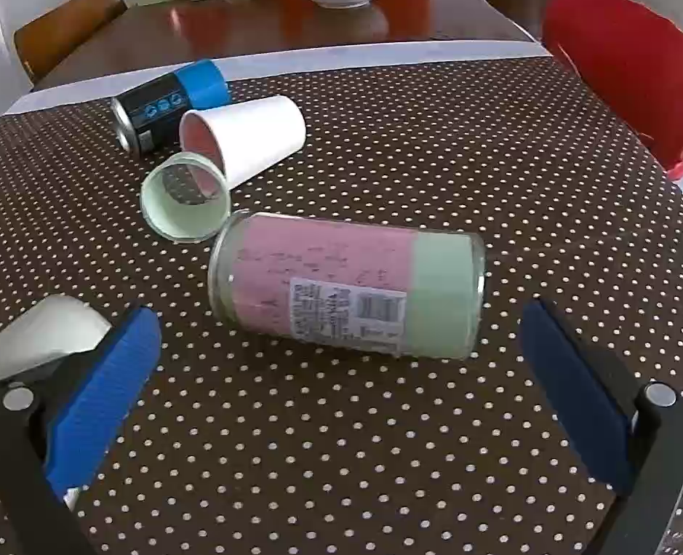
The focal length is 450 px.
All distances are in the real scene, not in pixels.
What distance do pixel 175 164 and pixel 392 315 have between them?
0.189 metres

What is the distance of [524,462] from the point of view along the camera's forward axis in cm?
20.1

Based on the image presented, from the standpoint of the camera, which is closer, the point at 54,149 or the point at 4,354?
the point at 4,354

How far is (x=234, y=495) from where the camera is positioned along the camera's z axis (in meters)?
0.201

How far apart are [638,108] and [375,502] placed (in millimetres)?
579

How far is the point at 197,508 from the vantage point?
0.640 feet

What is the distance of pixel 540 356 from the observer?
0.343 feet

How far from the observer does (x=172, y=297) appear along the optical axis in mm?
287

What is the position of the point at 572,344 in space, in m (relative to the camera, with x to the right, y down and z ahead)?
(0.051, 0.017, 0.091)

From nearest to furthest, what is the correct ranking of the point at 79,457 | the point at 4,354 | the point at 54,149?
1. the point at 79,457
2. the point at 4,354
3. the point at 54,149

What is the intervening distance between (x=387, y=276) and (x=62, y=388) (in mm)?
157

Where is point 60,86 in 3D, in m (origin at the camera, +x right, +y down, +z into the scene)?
(-0.464, -0.287, 0.576)

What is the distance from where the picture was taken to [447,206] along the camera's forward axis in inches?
12.98

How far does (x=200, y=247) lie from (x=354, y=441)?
0.179 meters

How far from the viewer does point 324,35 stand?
60.7 centimetres

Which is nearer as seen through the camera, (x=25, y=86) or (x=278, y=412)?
(x=278, y=412)

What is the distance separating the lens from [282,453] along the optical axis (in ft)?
0.709

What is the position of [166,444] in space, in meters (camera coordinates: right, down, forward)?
(-0.092, 0.094, 0.218)

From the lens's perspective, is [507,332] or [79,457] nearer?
[79,457]

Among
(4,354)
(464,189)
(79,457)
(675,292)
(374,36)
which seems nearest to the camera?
(79,457)

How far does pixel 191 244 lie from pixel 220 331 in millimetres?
84

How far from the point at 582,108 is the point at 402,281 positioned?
1.207 ft

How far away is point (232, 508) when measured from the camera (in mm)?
196
